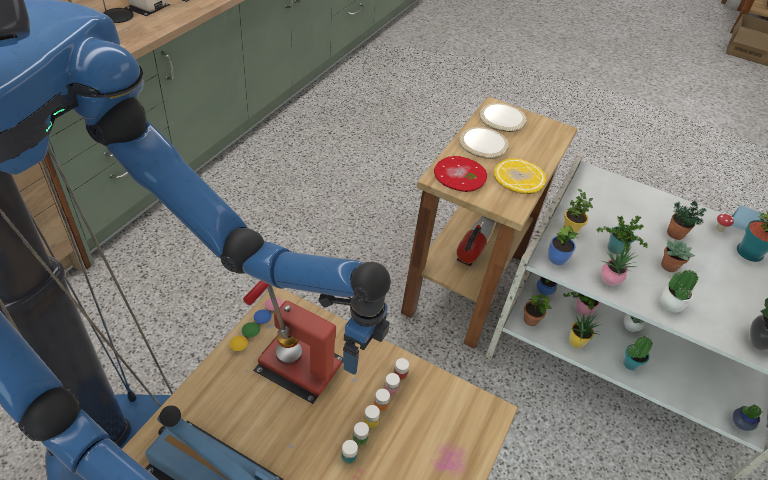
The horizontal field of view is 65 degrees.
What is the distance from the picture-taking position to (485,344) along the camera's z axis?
2756mm

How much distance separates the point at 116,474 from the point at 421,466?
0.724 metres

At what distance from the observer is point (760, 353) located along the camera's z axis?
204.0 cm

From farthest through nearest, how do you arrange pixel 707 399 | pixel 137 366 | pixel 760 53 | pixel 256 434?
1. pixel 760 53
2. pixel 137 366
3. pixel 707 399
4. pixel 256 434

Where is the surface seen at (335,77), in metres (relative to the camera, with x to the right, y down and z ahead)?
(-0.338, -1.131, 4.238)

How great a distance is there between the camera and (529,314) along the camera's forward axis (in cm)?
246.5

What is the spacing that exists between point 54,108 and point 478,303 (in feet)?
5.985

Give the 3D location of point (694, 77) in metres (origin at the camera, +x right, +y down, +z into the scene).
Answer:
(2.400, -1.256, 4.705)

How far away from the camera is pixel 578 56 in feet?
15.672

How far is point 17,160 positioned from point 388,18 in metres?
4.214

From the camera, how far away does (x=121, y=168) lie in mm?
2788

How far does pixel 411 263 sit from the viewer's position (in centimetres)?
258.5

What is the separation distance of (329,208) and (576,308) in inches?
55.07

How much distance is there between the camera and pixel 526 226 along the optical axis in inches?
113.77

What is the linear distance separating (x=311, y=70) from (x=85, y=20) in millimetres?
2907

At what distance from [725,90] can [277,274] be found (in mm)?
4550

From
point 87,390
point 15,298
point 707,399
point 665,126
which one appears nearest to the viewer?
point 15,298

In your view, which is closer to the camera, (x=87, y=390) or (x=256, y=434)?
(x=256, y=434)

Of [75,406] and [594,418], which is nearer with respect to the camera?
[75,406]

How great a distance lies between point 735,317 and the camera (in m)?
2.143

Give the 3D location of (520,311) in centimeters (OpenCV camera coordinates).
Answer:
(57.6, 30.2, 257.0)

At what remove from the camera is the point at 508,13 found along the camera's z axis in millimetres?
5211

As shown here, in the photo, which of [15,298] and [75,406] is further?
[15,298]
